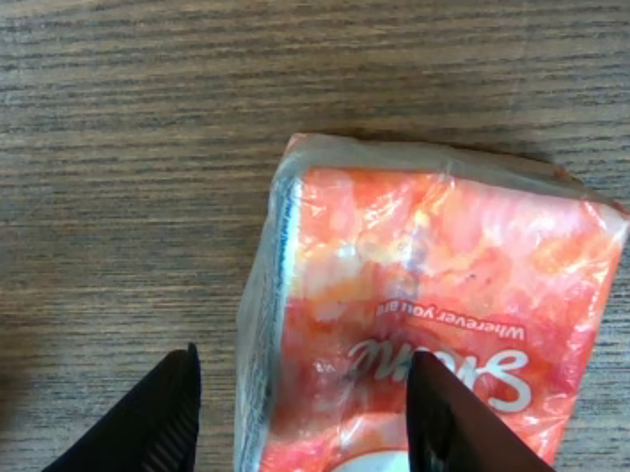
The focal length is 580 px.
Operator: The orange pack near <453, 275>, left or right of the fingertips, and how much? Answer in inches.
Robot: Right: 0.9 in
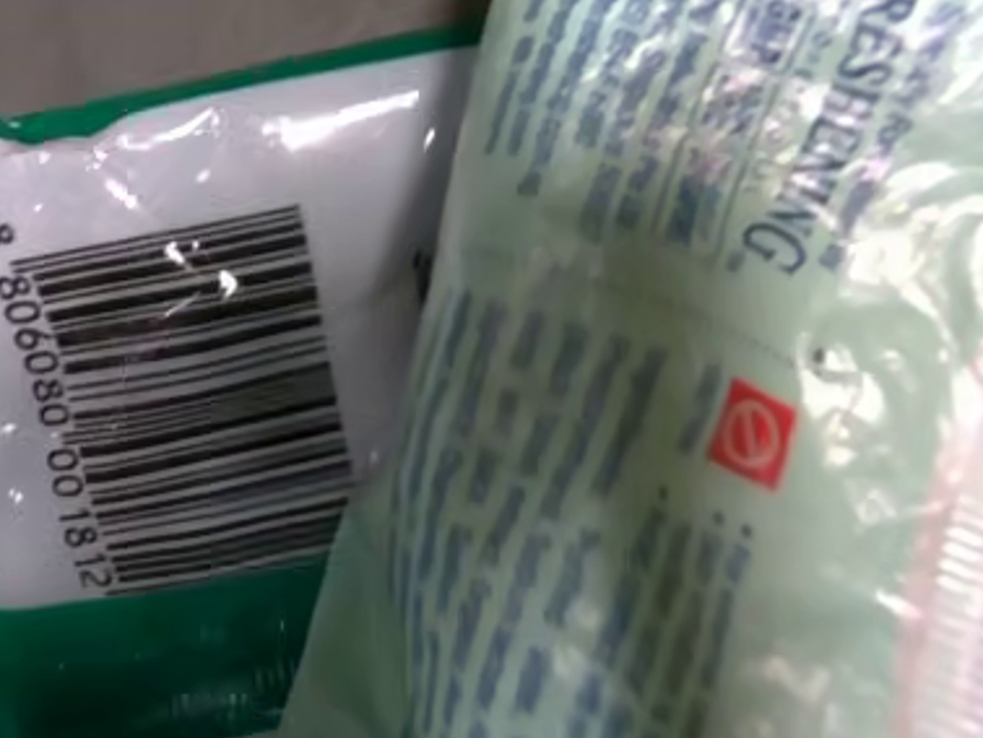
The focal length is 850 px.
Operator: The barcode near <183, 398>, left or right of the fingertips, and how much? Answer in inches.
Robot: Left: 1.1 in
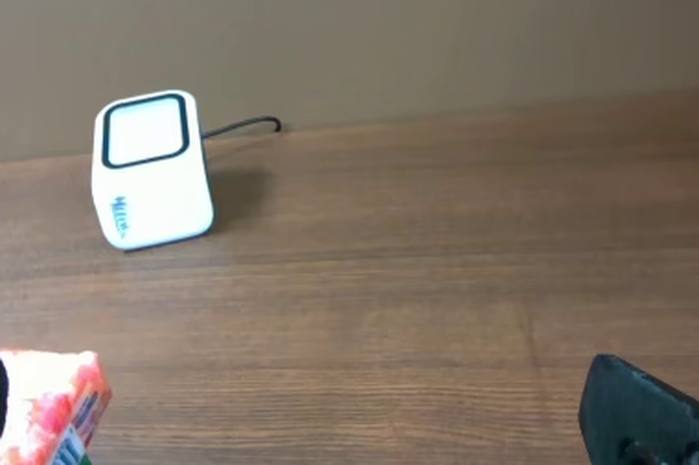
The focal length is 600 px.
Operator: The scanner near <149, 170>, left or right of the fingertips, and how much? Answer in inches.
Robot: Left: 4.5 in
